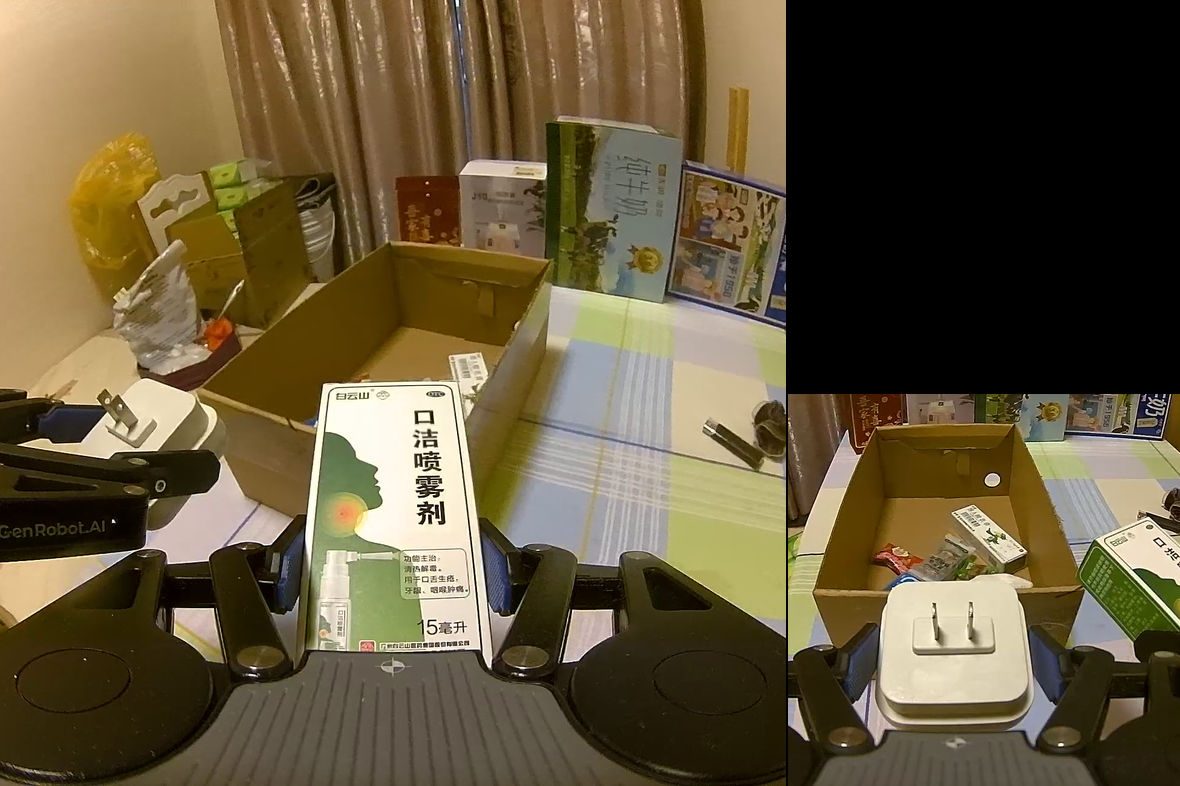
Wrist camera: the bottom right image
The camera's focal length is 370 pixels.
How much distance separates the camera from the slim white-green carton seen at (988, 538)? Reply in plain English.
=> The distance from the camera to the slim white-green carton seen at (988, 538) is 47.7 centimeters.
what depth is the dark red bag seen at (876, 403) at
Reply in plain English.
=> The z-distance from the camera to the dark red bag seen at (876, 403) is 67.4 centimeters.
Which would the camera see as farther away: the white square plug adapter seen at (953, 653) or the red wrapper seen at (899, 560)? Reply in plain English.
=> Looking at the white square plug adapter seen at (953, 653) and the red wrapper seen at (899, 560), the one further back is the red wrapper.
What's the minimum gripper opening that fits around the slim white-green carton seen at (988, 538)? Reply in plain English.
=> From the image, the width of the slim white-green carton seen at (988, 538) is estimated at 4.6 centimeters.
